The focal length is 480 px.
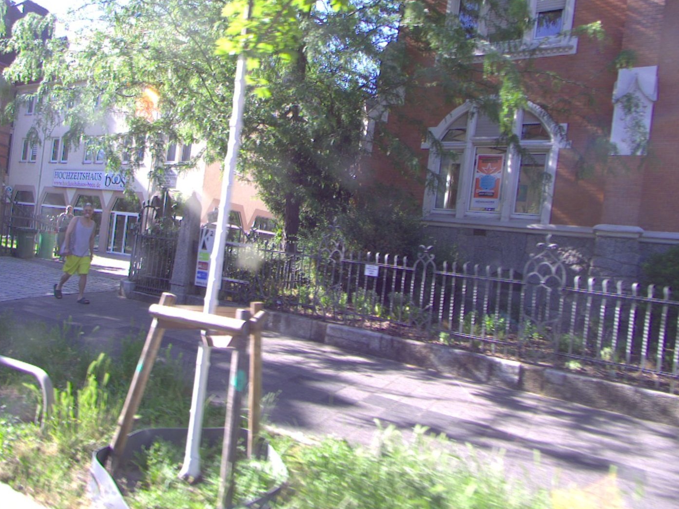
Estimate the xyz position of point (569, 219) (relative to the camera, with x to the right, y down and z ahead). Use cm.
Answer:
(517, -76, 1125)

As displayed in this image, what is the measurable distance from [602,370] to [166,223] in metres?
8.64

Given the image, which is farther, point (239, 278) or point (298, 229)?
point (298, 229)

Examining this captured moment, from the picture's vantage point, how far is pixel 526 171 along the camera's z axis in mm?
8824

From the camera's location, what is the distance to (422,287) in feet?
33.0

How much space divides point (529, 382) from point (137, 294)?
7.00 metres

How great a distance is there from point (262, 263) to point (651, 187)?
8324 millimetres

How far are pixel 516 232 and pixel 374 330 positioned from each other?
5957 mm

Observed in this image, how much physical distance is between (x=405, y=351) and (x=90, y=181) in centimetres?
2595

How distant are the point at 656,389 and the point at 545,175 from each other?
6472 mm

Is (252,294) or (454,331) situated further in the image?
(252,294)

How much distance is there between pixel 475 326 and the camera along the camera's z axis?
853cm

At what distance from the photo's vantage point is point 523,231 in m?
11.6

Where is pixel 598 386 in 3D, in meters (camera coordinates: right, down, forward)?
(2.89, 1.43, 5.57)

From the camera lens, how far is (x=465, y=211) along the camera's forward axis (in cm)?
1243

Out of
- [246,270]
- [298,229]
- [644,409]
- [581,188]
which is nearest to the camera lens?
[644,409]

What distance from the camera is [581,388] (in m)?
5.65

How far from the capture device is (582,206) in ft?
36.6

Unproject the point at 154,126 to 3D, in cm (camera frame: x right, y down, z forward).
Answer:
(-330, -218, 833)

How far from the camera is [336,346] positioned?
276 inches

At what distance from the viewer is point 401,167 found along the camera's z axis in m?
10.8

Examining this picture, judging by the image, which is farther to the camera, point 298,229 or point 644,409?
point 298,229

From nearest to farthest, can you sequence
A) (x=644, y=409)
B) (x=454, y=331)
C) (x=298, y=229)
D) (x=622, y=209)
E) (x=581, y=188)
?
(x=644, y=409) < (x=454, y=331) < (x=622, y=209) < (x=581, y=188) < (x=298, y=229)
